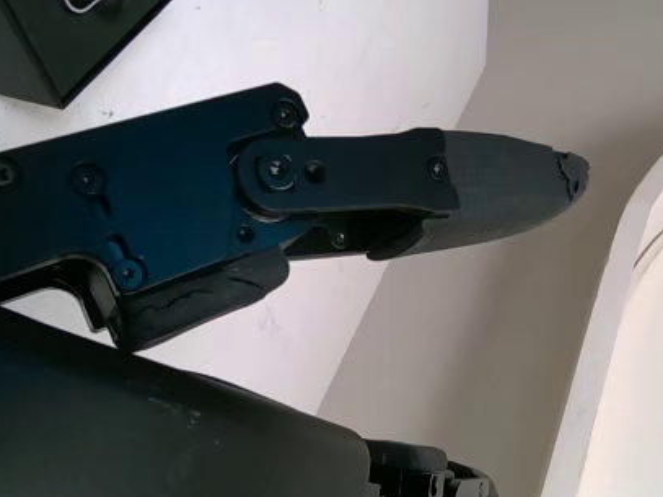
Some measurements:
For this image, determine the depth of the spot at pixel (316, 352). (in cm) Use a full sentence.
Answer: The camera sees the spot at pixel (316, 352) at a depth of 66.7 centimetres.
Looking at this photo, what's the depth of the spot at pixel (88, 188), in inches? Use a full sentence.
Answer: Seen from the camera, the spot at pixel (88, 188) lies at a depth of 3.1 inches.
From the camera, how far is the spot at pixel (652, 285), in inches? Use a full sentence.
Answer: The spot at pixel (652, 285) appears at a camera distance of 28.0 inches.
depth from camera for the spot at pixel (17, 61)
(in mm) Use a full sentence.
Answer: In this image, the depth of the spot at pixel (17, 61) is roughly 217 millimetres.
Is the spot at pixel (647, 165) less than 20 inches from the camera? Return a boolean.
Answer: False
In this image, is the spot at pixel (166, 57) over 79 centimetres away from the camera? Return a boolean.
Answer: False
